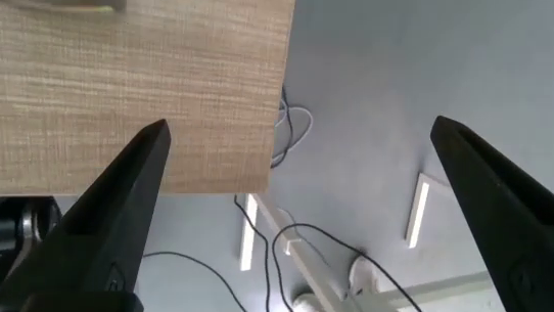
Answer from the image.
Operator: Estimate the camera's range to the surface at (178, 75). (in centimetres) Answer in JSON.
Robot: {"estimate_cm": 23.7}
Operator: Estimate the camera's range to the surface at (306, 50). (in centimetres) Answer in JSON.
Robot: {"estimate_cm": 109.7}
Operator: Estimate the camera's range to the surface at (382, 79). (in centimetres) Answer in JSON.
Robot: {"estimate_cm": 123.8}
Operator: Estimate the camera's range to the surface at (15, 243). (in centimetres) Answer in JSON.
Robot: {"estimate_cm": 70.4}
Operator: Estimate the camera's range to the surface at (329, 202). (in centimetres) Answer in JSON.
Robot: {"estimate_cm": 131.5}
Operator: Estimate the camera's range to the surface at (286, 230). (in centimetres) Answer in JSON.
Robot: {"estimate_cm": 85.8}
